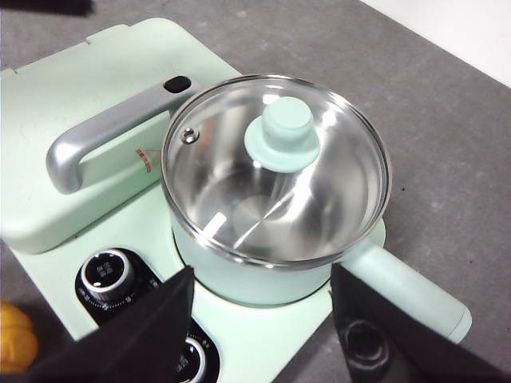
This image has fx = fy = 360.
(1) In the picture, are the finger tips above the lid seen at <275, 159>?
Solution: no
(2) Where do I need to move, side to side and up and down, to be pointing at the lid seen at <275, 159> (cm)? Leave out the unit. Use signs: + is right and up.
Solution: 0.8, 1.0
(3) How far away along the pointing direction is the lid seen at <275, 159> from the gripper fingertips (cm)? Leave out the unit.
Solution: 10.9
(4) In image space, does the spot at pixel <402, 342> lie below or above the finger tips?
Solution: below
